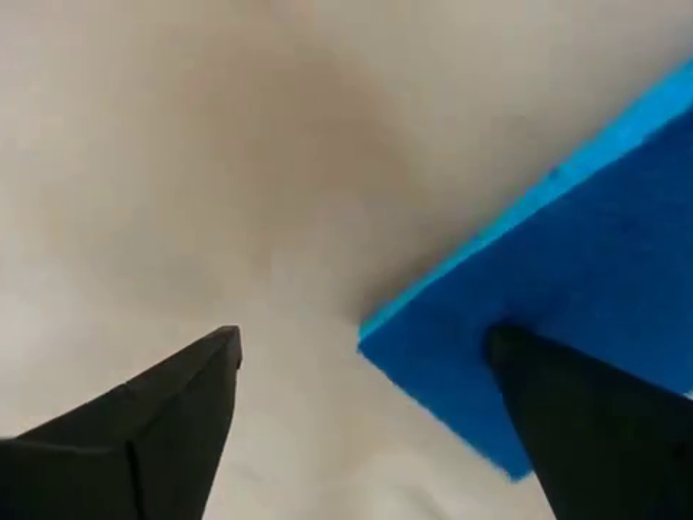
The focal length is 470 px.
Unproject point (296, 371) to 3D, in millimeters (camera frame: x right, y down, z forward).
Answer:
(-15, 34, 139)

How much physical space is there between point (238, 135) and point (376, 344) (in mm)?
63

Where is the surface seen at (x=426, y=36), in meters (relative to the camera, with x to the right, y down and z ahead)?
(0.016, -0.045, 0.095)

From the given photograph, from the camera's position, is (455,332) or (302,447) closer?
(455,332)

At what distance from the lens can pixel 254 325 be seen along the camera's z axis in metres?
0.130

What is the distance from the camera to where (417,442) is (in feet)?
0.502

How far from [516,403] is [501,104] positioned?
0.206 feet

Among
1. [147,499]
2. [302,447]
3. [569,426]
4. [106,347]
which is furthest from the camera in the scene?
[302,447]

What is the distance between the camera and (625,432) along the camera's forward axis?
0.068 m

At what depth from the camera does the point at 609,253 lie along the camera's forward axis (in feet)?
0.354

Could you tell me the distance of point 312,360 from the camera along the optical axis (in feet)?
0.447

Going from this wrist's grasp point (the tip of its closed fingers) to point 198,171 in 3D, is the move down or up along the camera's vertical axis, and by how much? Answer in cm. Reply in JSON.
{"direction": "up", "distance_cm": 4.0}

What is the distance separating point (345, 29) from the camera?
0.094 meters

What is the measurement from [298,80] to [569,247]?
0.071 m

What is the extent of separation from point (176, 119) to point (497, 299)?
0.086 metres

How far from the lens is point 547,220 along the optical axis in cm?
10.5

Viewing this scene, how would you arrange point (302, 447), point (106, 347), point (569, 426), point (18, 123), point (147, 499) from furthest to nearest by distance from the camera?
1. point (302, 447)
2. point (106, 347)
3. point (18, 123)
4. point (569, 426)
5. point (147, 499)

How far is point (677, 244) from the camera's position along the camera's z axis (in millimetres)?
107

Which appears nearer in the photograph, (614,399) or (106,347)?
(614,399)

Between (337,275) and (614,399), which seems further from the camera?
(337,275)

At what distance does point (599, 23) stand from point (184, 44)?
84 mm

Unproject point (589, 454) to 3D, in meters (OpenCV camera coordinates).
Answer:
(0.039, 0.031, 0.075)

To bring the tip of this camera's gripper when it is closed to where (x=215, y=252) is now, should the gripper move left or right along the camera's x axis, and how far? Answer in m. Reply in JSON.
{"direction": "left", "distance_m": 0.038}

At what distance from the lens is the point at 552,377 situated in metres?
0.084

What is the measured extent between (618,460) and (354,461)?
0.342ft

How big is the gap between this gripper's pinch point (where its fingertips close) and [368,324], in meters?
0.018

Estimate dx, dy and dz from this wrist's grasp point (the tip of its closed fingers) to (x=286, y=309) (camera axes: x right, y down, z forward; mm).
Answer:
(-21, -5, 18)
